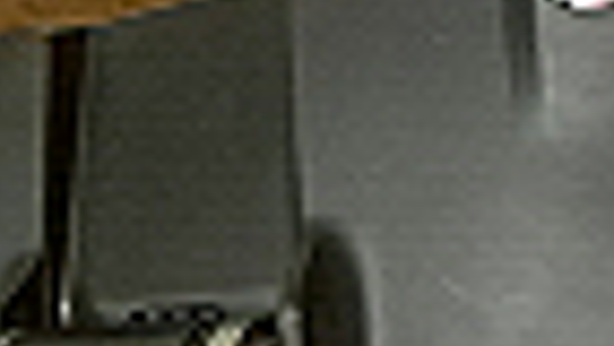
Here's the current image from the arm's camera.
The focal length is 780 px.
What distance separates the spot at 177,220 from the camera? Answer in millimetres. 528
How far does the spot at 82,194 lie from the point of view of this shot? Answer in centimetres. 56.1
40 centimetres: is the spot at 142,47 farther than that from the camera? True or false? True
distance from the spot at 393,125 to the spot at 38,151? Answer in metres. 0.256
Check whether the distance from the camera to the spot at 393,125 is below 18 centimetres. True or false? False
